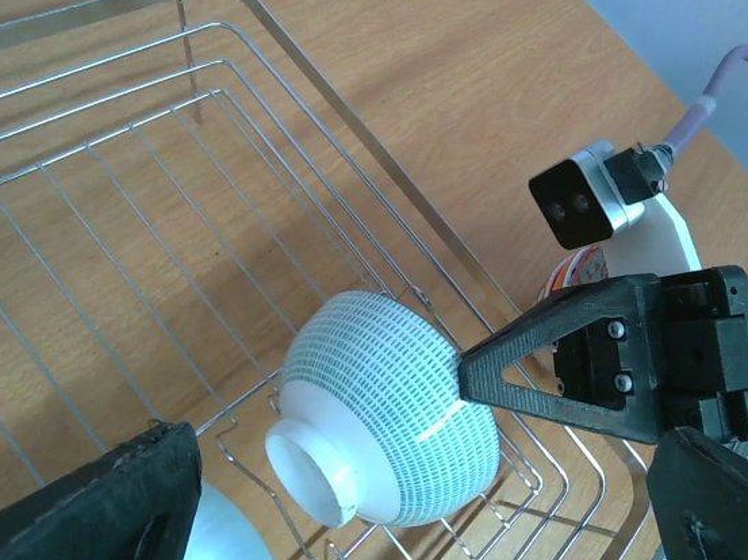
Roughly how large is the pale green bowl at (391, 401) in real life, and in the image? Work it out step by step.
True size ≈ 9.9 cm
Opposite edges: (311, 319), (430, 522)
Size in the image = sqrt((430 - 311)^2 + (522 - 319)^2) = 235 px
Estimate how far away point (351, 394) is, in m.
0.205
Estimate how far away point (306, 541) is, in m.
0.323
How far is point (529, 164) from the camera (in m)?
0.497
